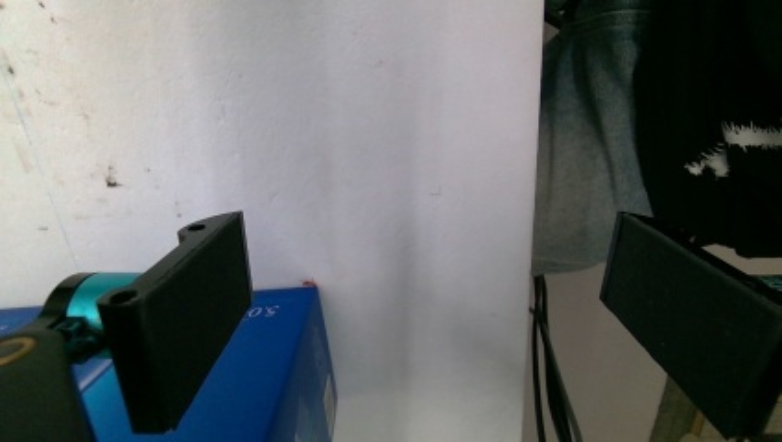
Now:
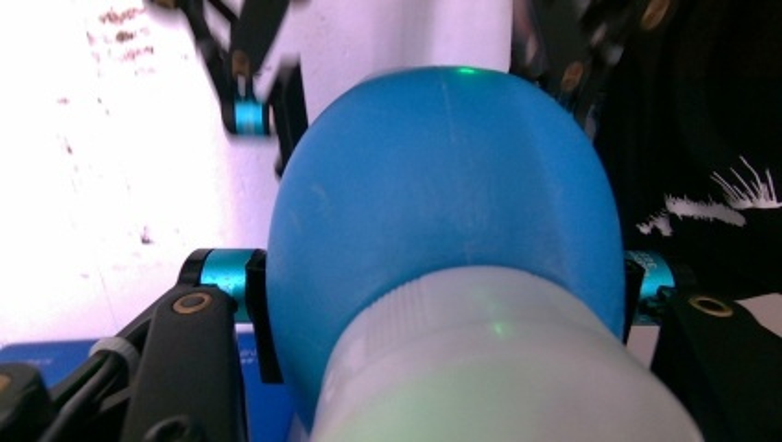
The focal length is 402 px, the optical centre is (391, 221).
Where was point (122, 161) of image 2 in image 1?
[76, 82]
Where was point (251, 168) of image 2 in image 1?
[233, 88]
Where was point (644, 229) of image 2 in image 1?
[695, 169]
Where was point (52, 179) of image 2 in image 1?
out of view
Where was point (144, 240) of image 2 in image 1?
[110, 182]
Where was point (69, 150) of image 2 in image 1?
[8, 69]
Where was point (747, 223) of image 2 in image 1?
out of view
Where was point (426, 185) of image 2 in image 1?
out of view
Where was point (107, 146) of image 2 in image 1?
[56, 63]
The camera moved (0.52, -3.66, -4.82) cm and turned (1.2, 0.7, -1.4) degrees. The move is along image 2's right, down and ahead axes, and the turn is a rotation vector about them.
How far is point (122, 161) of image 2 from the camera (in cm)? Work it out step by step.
Match in image 1: (76, 82)
Lens distortion: small
Without the rotation = (76, 82) rotated by (-1.2, -0.7, 1.4) degrees = (74, 82)
Parallax in y = 82 − 161 = -79 px
Pixels from centre = 82 − 221 = -139 px
Depth = (focal length × move down − pixels from centre × move ahead) ÷ parallax = (402 × (-3.66) − (-139) × (-4.82)) ÷ (-79) = (-1471.32 − 669.98) ÷ (-79) = -2141.3 ÷ (-79) = 27.1 cm
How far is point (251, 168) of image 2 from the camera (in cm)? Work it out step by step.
Match in image 1: (233, 88)
Lens distortion: small
Without the rotation = (233, 88) rotated by (-1.2, -0.7, 1.4) degrees = (232, 93)
Parallax in y = 93 − 168 = -75 px
Pixels from centre = 93 − 221 = -128 px
Depth = (focal length × move down − pixels from centre × move ahead) ÷ parallax = (402 × (-3.66) − (-128) × (-4.82)) ÷ (-75) = (-1471.32 − 616.96) ÷ (-75) = -2088.28 ÷ (-75) = 27.8 cm
